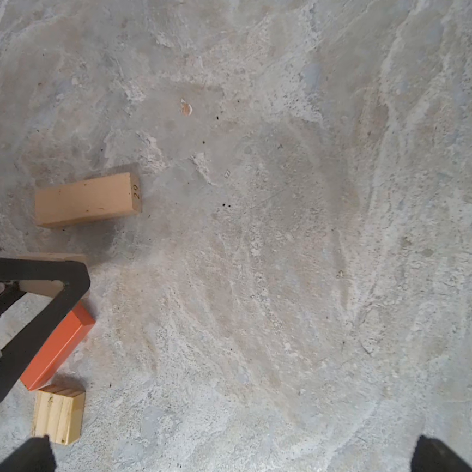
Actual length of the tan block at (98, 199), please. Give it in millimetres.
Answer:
approximately 78 mm
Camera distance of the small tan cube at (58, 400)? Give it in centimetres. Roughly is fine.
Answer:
approximately 25 cm
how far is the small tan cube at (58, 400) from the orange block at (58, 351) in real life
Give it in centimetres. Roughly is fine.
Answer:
approximately 3 cm
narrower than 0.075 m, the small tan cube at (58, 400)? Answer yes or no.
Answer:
yes
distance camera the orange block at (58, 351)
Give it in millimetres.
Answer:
approximately 250 mm
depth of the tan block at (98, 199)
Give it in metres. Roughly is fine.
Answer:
approximately 0.25 m
